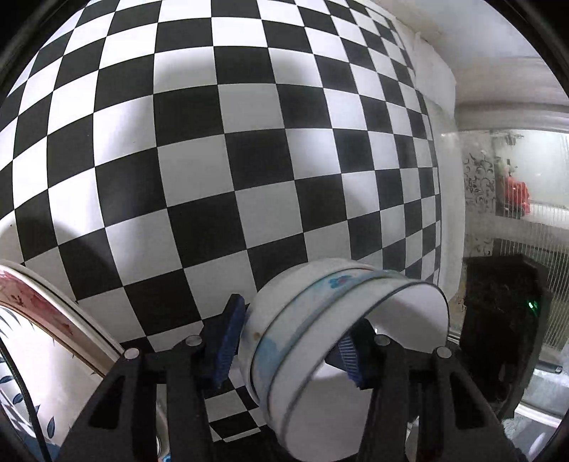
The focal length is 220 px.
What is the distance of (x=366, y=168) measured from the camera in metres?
0.18

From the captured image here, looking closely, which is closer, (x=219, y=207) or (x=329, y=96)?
(x=219, y=207)

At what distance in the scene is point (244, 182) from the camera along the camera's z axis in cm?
13.8

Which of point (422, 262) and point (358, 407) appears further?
point (422, 262)

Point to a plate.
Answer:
(42, 302)

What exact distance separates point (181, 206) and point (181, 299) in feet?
0.20

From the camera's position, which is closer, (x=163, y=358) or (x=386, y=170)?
(x=163, y=358)

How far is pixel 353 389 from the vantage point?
131 millimetres

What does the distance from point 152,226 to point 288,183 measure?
97 mm

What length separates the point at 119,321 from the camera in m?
0.11

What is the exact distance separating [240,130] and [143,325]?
0.490ft

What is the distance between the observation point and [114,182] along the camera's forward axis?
0.323 feet

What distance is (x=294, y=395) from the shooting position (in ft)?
0.20

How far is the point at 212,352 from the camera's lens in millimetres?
74

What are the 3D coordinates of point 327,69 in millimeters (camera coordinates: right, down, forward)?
(38, -158, 149)

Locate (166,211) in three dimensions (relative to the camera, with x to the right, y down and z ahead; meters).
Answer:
(-0.073, -0.019, 0.118)

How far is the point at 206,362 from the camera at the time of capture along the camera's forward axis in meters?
0.07

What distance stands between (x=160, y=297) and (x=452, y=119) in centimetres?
51.8
